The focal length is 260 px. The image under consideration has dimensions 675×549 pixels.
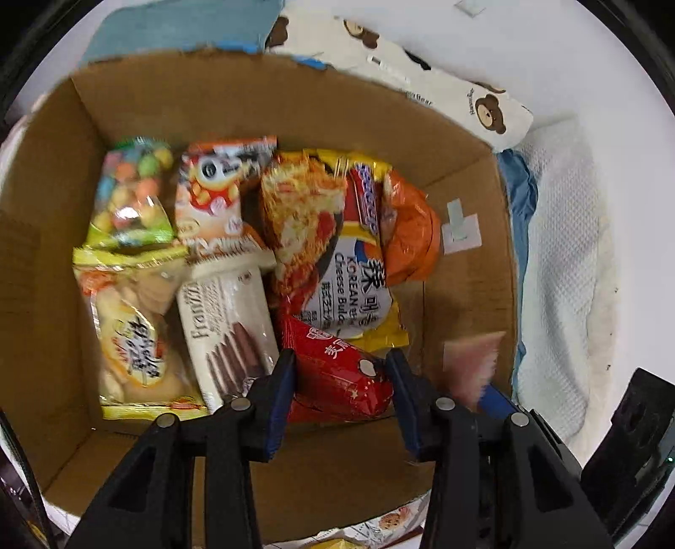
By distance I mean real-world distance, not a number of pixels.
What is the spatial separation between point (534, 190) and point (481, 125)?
0.43m

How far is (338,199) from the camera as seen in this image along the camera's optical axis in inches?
6.89

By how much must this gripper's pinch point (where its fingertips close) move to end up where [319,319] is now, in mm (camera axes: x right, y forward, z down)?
(-13, 41, -13)

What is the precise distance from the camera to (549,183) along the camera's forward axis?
2.566 ft

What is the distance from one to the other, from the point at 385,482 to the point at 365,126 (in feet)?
0.79

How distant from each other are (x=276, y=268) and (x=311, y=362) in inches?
2.89

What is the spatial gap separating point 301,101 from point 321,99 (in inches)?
0.50

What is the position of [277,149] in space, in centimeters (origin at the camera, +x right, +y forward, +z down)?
(-4.8, 17.7, -10.7)

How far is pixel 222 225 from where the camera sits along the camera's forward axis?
0.15 metres

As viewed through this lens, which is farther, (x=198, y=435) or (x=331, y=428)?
(x=331, y=428)

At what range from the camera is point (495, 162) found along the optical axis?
0.17m

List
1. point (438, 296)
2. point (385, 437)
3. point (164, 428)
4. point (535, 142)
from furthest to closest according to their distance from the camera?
point (535, 142)
point (438, 296)
point (385, 437)
point (164, 428)

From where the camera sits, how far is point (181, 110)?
11.8 cm

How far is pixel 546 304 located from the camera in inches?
32.30

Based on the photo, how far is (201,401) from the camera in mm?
144

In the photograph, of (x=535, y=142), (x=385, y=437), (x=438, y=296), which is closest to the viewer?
(x=385, y=437)

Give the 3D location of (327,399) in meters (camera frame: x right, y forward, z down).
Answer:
(-0.005, 0.107, 0.050)

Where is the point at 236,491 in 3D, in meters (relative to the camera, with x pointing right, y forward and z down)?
(-0.024, 0.043, 0.048)

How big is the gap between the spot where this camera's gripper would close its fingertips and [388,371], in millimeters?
31

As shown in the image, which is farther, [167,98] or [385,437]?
[385,437]

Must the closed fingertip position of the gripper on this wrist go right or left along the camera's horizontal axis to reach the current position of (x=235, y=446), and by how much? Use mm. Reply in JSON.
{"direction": "left", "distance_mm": 28}

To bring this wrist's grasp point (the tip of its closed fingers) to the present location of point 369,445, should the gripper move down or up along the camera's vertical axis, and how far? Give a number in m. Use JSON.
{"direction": "down", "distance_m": 0.087}

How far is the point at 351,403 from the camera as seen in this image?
0.10 metres

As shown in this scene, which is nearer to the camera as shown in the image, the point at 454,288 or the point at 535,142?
the point at 454,288

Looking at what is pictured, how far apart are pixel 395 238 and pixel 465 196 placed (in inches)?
3.46

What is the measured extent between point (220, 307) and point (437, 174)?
0.713 ft

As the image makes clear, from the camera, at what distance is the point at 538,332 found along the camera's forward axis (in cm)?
85.2
